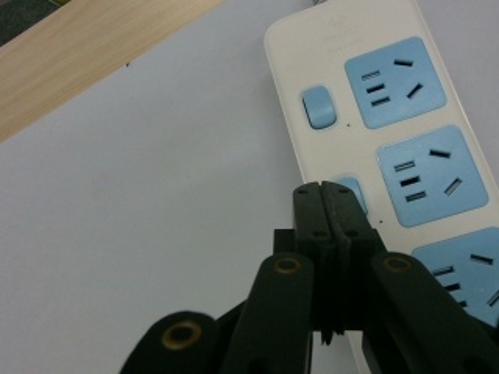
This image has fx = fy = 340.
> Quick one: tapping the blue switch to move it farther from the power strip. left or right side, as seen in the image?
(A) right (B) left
(A) right
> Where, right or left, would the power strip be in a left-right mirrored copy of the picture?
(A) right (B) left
(B) left
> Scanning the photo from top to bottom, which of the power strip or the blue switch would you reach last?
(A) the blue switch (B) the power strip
(B) the power strip
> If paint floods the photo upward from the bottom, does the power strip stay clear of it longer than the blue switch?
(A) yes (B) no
(B) no
